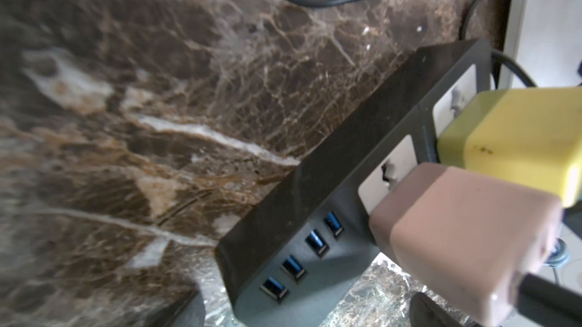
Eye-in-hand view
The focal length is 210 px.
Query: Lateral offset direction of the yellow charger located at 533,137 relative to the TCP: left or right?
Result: Right
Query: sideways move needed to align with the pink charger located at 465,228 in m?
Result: Right 0.051 m
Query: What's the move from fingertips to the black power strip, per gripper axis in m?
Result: Left 0.002 m, up 0.032 m, back 0.004 m
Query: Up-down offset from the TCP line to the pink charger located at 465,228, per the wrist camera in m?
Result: Up 0.045 m
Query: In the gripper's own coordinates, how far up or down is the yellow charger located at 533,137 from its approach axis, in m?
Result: Up 0.066 m
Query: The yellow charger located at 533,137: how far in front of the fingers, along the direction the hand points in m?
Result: 0.017 m
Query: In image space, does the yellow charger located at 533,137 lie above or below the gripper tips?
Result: Above
